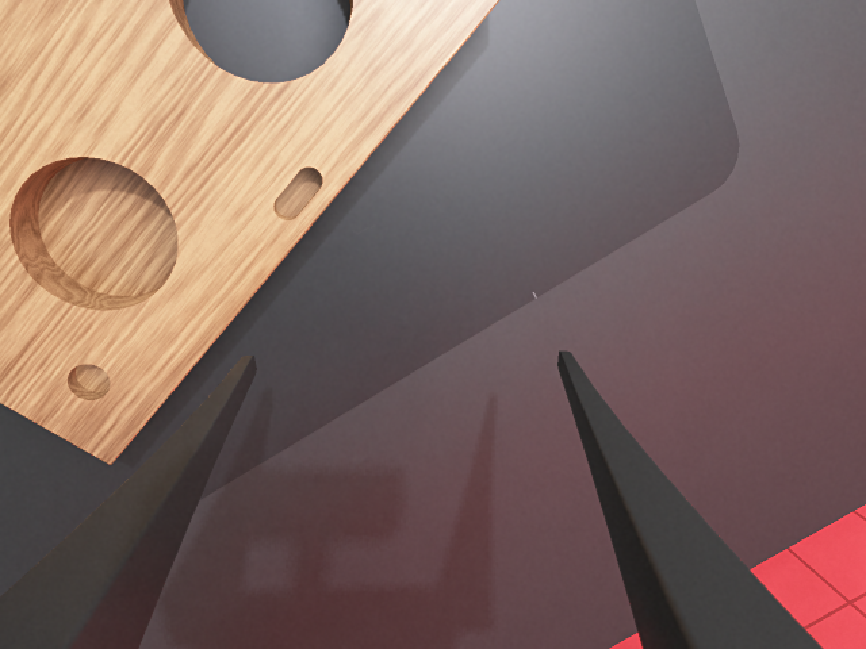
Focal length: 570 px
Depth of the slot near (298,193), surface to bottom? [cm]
0.9

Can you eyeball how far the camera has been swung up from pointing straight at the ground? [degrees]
20

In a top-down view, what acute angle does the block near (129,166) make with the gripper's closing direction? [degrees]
47

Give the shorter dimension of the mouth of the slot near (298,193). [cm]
0.9

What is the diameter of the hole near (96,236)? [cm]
4.8

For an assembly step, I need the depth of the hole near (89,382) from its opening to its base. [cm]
0.7

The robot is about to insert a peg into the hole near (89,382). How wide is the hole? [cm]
1.3

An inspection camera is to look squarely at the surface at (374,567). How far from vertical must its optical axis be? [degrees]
0

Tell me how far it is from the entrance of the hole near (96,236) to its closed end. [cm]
1.9

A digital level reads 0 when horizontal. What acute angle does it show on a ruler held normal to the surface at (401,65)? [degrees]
90

